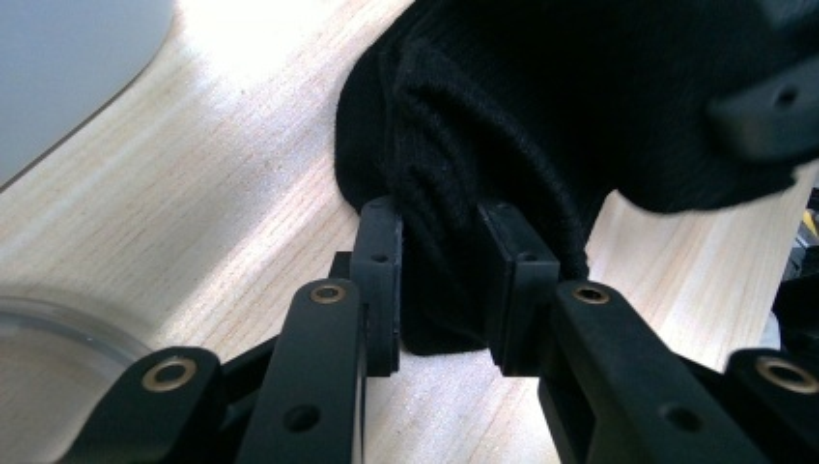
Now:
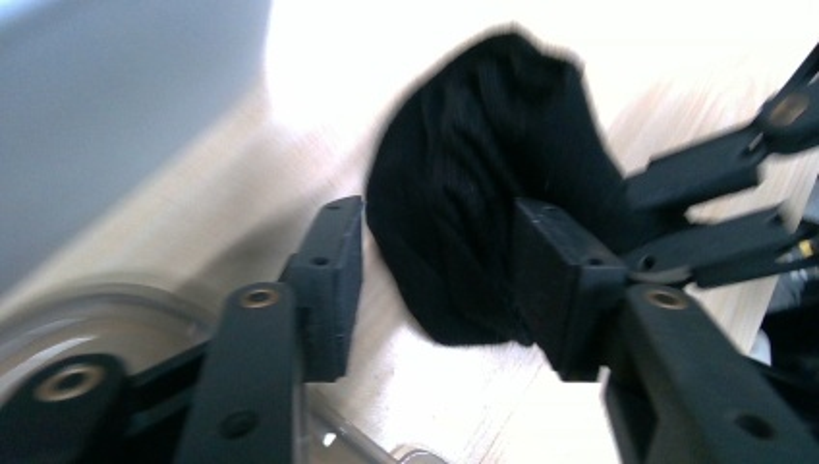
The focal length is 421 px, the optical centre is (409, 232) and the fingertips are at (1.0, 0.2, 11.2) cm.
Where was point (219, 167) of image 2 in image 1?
[124, 149]
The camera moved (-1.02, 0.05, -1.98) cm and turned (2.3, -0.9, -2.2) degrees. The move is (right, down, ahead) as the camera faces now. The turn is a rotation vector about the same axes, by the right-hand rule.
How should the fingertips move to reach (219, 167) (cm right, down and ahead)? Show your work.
In image 1: (124, 149)
Lens distortion: small
Corrected for the turn = (124, 149) rotated by (-2.3, 0.9, 2.2) degrees = (139, 157)
Disparity in x = 139 − 219 = -80 px
Pixels from centre = 139 − 409 = -270 px
Depth = (focal length × move right − pixels from centre × move ahead) / disparity = (421 × (-1.02) − (-270) × (-1.98)) / (-80) = (-429.42 − 534.6) / (-80) = -964.02 / (-80) = 12.1 cm
Right of the camera = (x − centre x) × depth / focal length = (219 − 409) × 12.1 / 421 = -5.5 cm
Down from the camera = (y − centre y) × depth / focal length = (167 − 232) × 12.1 / 421 = -1.9 cm
Offset = (right, down, depth) − fingertips = (-5.5, -1.9, 12.1) − (1.0, 0.2, 11.2) = (-6.5, -2.1, 0.9) cm
Between the fingers? no
